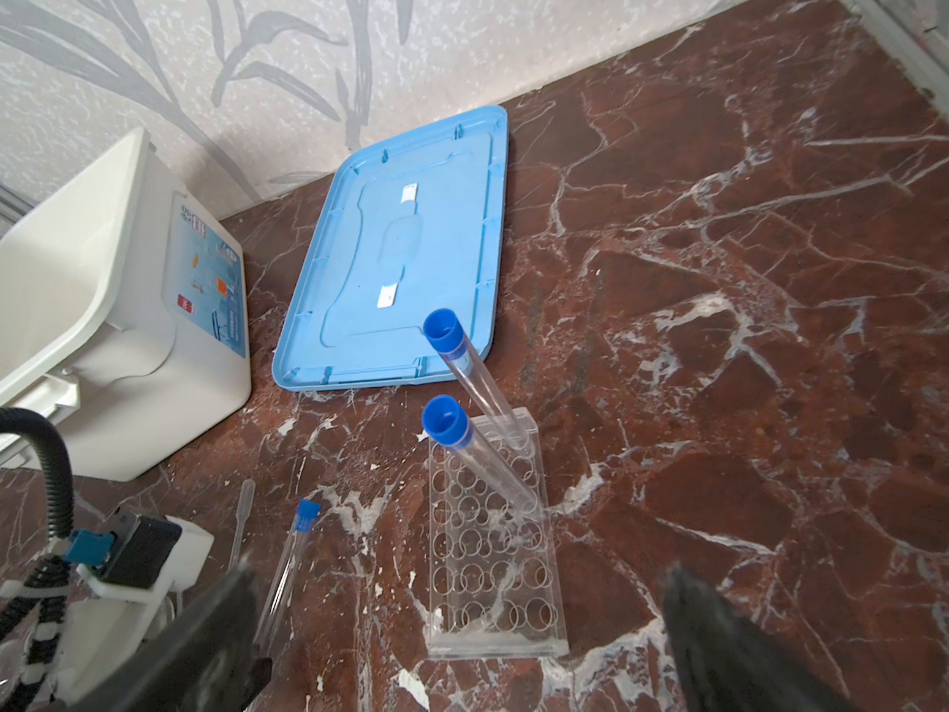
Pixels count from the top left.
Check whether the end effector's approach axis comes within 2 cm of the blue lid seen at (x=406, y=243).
no
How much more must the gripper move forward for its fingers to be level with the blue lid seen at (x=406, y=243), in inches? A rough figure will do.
16 in
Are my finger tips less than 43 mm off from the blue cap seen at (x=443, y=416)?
no
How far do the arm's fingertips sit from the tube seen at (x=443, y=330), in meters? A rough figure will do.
0.11 m
